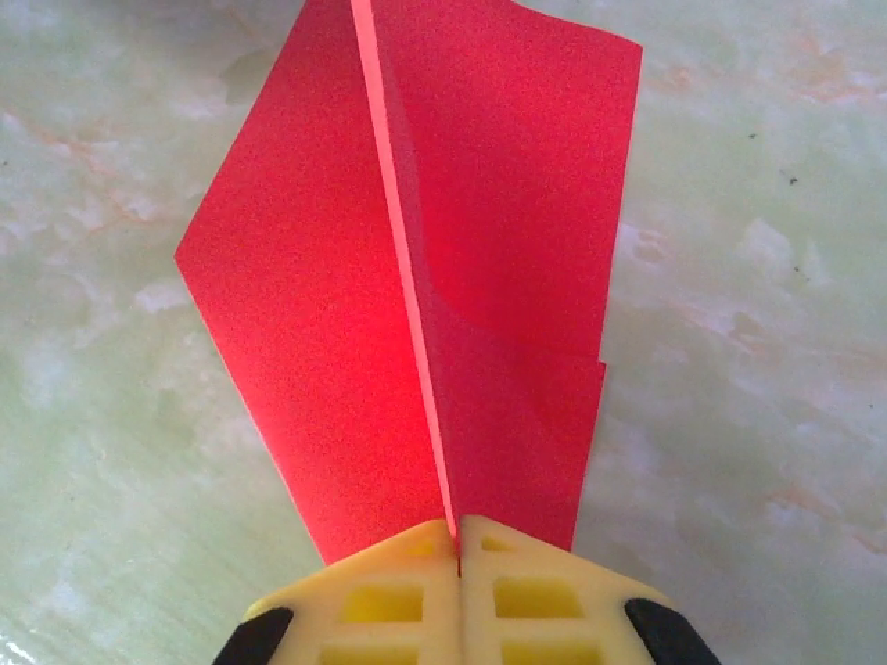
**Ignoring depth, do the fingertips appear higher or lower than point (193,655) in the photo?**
higher

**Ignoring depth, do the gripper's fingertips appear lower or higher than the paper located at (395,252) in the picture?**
lower

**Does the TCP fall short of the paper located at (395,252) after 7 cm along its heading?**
no

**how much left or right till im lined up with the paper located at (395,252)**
left 0.5 in

